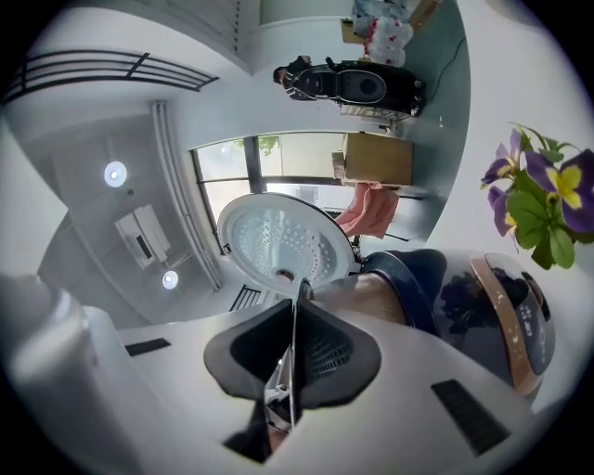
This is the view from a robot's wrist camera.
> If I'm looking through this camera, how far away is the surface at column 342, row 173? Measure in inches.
59.3
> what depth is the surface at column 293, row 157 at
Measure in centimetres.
274.2
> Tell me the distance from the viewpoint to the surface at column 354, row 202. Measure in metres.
1.802
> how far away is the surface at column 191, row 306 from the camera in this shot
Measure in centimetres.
339.1
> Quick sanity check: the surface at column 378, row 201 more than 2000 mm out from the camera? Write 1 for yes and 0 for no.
0
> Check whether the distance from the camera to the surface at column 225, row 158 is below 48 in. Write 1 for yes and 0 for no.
0
